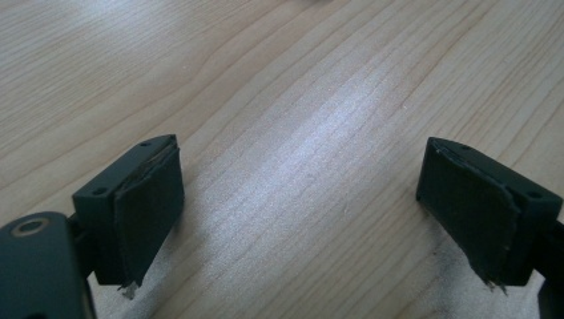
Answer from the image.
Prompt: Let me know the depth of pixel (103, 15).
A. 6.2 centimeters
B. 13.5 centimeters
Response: B.

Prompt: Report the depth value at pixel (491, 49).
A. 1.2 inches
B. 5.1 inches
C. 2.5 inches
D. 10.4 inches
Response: B.

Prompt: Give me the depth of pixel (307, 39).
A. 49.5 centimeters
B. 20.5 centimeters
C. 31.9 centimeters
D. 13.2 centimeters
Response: D.

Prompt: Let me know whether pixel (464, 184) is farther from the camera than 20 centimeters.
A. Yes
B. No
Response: B.

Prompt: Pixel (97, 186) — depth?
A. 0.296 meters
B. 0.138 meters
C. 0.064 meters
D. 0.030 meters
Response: C.

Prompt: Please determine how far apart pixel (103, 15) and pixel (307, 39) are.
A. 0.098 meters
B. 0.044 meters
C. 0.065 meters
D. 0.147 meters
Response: A.

